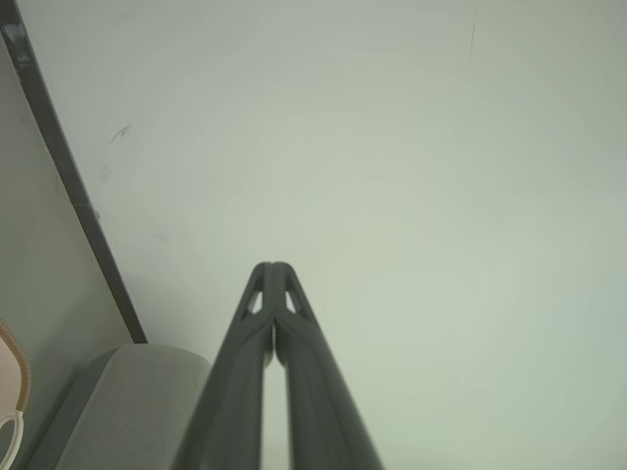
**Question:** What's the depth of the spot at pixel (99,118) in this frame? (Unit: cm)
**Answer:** 62.7 cm

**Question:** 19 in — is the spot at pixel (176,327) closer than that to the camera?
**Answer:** no

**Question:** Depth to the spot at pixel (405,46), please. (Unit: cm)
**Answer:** 66.3 cm

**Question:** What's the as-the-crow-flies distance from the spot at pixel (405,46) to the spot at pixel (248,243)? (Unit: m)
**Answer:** 0.548 m

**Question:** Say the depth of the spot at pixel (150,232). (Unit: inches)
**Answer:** 29.5 in

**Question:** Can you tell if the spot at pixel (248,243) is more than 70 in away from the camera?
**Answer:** no

